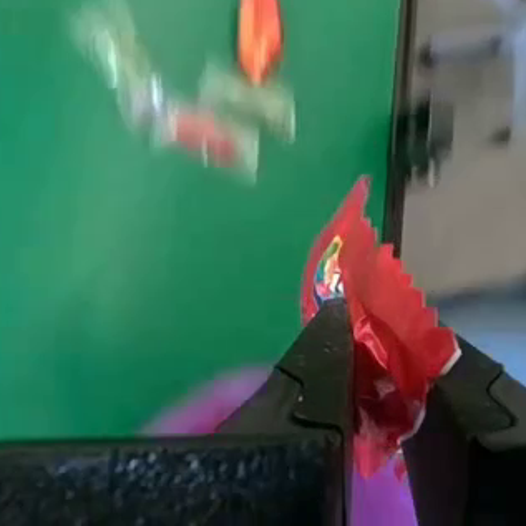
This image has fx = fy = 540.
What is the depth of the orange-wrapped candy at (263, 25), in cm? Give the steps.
Real size ≈ 3.1 cm
Edge pixels: (239, 25), (281, 25)
Size in pixels = 281 − 239 = 42 px
Distance from the camera = focal length × real size ÷ size in pixels = 540 × 3.1 ÷ 42 = 39.9 cm
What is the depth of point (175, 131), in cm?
36.4
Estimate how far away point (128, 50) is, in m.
0.355
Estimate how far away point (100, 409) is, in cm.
31.9
